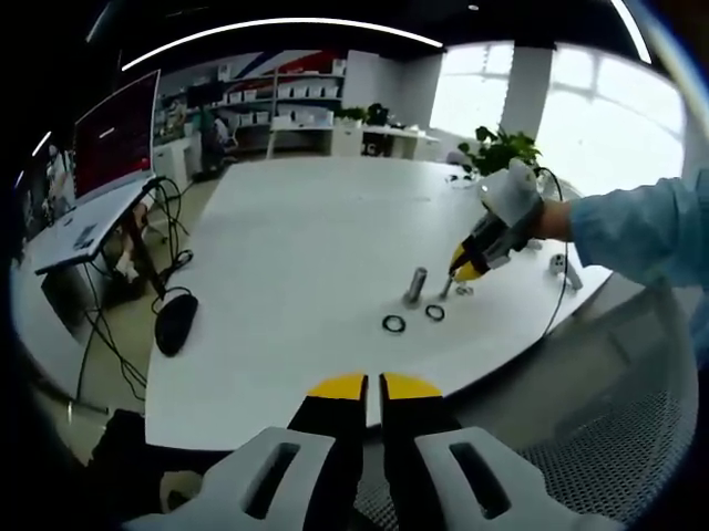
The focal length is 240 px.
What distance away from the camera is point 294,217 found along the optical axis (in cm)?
57.1

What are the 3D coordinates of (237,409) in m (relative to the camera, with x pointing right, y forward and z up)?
(-0.157, 0.212, -0.168)

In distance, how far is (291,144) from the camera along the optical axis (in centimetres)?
436.7

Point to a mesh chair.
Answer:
(620, 420)

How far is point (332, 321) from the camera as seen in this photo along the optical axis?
340 mm

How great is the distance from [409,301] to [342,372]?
0.167m

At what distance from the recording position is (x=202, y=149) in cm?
285.6

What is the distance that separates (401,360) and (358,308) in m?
0.108

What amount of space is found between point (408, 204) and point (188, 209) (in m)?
2.868

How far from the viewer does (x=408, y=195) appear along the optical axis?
0.783 meters

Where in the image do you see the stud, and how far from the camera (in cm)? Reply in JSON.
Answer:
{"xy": [417, 284], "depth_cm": 35.4}

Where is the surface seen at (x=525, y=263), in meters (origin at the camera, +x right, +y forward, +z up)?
(0.432, 0.543, 0.016)

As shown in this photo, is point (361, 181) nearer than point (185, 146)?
Yes

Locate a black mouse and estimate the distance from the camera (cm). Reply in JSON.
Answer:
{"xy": [175, 321], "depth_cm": 26.0}

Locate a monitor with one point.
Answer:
[111, 138]

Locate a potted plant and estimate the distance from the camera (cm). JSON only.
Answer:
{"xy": [504, 149], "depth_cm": 81.7}

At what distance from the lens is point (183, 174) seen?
253.6 centimetres

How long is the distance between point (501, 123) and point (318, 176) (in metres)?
2.788

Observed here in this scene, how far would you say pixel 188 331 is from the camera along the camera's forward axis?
0.904 feet

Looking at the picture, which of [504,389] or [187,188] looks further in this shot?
[187,188]

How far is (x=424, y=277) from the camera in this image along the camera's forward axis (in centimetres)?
34.4

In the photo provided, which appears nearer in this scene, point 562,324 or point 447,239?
point 562,324
